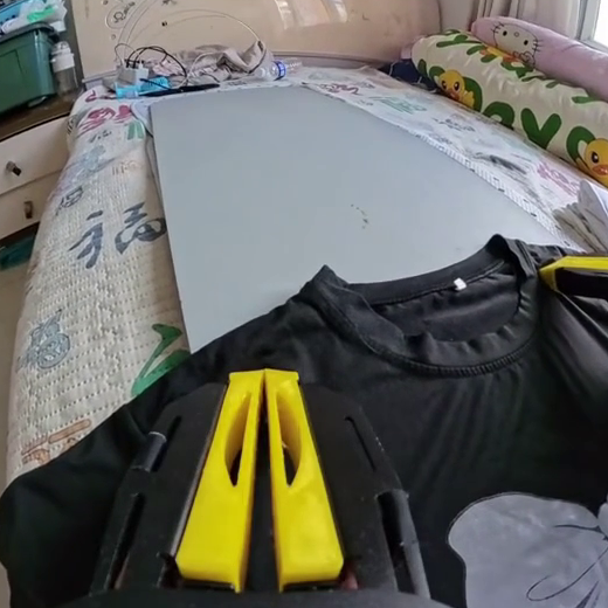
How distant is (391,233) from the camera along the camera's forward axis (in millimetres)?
360

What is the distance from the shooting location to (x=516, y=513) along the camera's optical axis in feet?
0.504

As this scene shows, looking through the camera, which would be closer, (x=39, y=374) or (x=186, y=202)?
(x=39, y=374)

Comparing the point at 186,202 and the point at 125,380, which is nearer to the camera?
the point at 125,380

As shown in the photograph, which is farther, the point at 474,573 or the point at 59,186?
the point at 59,186

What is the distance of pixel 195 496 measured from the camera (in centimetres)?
6.5

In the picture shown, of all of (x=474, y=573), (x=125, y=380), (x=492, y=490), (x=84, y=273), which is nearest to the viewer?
(x=474, y=573)

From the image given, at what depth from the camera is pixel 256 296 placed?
0.272m

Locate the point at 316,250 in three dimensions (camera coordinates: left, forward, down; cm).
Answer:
(-1.2, 32.3, -5.2)

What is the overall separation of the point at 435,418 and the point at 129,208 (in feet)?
1.454

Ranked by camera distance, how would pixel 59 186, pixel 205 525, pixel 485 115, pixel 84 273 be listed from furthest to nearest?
pixel 485 115 > pixel 59 186 > pixel 84 273 > pixel 205 525

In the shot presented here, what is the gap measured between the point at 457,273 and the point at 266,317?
20.1cm

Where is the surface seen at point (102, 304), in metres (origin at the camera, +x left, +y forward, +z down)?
(0.194, 0.281, -0.006)

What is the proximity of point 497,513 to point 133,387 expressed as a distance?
0.266 m

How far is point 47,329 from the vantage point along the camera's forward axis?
265 mm

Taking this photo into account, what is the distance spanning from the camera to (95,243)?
352mm

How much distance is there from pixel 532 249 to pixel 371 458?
1.331 feet

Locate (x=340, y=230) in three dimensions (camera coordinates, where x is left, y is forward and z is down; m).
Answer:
(-0.040, 0.353, -0.079)

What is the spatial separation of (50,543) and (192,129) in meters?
0.726

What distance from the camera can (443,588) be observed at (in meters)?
0.123

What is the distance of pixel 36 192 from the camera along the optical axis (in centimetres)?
103.9

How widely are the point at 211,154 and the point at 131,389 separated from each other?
1.401 feet

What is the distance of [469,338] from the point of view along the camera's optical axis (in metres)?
0.253
